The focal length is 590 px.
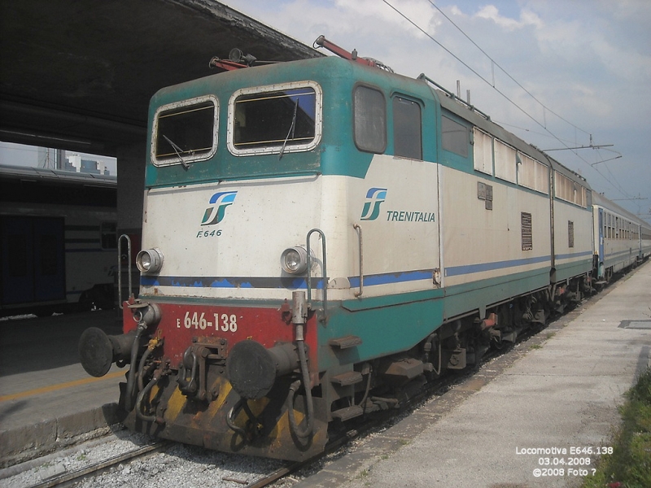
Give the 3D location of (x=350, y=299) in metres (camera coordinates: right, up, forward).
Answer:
(0.20, -0.46, 4.89)

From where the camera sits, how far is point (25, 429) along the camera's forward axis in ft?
18.1

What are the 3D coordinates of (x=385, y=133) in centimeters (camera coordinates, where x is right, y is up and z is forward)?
(55, 101, 542)

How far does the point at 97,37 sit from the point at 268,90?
4635mm

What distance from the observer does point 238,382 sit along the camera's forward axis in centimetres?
438

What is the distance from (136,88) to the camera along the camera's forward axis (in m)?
11.2

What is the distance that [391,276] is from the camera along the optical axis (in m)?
5.41

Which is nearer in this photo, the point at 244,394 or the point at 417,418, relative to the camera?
the point at 244,394

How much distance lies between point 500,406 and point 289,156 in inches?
146

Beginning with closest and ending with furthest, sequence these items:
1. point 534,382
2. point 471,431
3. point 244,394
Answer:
point 244,394
point 471,431
point 534,382

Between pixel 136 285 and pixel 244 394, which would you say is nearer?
pixel 244 394

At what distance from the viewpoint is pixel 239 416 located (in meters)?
4.80

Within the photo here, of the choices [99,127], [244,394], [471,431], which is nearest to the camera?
[244,394]

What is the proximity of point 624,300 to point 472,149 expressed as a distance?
1289 cm

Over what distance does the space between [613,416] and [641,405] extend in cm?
30

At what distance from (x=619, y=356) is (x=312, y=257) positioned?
21.4 ft

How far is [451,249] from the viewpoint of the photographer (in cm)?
644

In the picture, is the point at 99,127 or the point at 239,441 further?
the point at 99,127

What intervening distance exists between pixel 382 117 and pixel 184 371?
285 cm

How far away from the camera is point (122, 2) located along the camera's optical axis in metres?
7.39

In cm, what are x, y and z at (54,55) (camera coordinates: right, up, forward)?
(-423, 294, 925)

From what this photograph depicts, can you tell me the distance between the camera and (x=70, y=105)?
39.8ft

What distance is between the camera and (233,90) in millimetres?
5449
